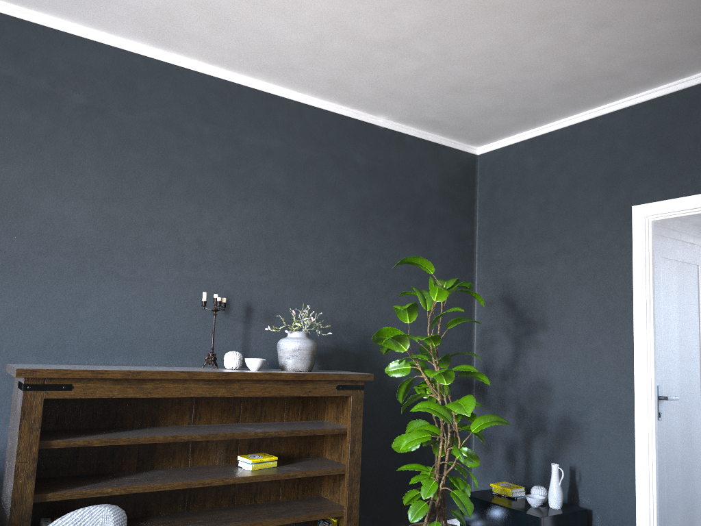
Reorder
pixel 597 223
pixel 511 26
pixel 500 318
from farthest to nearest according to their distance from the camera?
1. pixel 500 318
2. pixel 597 223
3. pixel 511 26

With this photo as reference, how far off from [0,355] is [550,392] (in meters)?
3.36

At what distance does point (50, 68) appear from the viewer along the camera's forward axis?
323 centimetres

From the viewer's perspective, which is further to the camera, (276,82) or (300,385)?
(276,82)

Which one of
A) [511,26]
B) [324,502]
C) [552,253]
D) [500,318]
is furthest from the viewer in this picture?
[500,318]

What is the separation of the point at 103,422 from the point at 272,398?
3.25ft

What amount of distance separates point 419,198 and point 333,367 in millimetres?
1469

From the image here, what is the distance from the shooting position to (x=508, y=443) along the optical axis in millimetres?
4442

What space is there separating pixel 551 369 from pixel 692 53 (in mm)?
2124

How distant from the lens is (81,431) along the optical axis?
3.06 metres

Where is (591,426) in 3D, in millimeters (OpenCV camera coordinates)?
(1552, 988, 3904)

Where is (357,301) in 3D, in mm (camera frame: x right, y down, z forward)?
(45, 197, 4222)

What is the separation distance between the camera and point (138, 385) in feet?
9.66

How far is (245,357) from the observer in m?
3.72

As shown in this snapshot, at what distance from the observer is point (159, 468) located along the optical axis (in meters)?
3.34

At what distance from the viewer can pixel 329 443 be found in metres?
3.88

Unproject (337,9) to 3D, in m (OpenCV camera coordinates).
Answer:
(-0.06, -1.32, 3.05)

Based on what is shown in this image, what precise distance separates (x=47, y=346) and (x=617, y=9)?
3.30 meters

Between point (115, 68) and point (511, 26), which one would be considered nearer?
point (511, 26)

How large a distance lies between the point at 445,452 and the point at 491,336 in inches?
56.4

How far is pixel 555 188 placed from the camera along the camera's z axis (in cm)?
434

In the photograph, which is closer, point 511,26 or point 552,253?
point 511,26

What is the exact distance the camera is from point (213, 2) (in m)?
3.03
